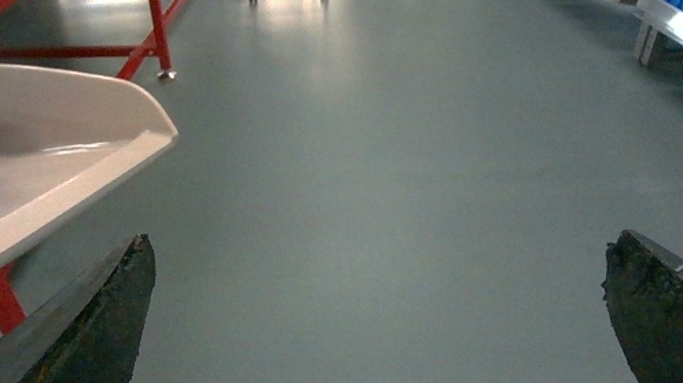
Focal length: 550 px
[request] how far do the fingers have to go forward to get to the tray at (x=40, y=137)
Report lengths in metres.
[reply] around 0.180 m
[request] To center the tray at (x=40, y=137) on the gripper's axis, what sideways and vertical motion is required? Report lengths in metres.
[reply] left: 0.169 m, down: 0.086 m
